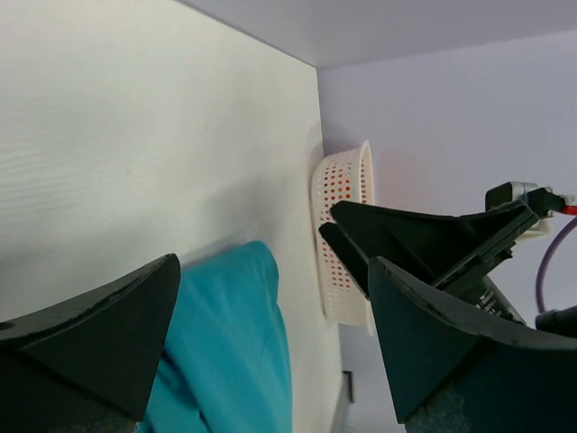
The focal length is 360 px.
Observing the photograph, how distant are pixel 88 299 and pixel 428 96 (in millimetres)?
715

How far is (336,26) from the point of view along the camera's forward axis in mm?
396

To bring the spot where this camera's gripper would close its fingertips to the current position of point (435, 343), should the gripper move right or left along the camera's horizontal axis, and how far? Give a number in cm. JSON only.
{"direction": "right", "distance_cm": 4.0}

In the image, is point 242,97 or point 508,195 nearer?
point 508,195

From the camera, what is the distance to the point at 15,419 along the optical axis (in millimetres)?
64

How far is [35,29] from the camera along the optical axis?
157 millimetres

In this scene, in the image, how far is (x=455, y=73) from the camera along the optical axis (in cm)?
64.8

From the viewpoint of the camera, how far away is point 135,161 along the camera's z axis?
8.47 inches

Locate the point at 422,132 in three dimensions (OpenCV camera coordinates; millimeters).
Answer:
(270, -176, 702)

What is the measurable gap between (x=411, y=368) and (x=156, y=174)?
195mm

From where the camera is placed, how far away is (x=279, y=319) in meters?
0.318

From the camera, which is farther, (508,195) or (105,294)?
(508,195)

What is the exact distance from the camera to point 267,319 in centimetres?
29.4

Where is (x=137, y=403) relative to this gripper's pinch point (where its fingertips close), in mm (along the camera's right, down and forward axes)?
(-41, 39, -41)

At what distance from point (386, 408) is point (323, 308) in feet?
1.536

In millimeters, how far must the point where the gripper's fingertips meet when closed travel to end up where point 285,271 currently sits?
322

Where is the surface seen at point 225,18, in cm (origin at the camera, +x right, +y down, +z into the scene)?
(-5.4, -17.8, 31.0)

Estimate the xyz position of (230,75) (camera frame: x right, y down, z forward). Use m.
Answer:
(-0.054, -0.138, 0.336)

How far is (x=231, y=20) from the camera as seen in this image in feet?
1.042

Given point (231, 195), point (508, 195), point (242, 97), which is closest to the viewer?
point (508, 195)

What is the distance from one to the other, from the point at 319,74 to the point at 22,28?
2.066ft

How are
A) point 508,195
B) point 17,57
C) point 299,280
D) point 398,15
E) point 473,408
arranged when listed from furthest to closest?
point 299,280, point 398,15, point 508,195, point 17,57, point 473,408

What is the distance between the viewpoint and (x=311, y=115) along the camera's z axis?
61.7 cm

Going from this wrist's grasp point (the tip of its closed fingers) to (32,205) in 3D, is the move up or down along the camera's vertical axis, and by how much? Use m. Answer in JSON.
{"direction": "up", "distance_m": 0.024}

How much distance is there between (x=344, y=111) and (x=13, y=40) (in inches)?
25.35

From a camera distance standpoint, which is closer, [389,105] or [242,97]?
[242,97]

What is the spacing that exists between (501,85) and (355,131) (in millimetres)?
273
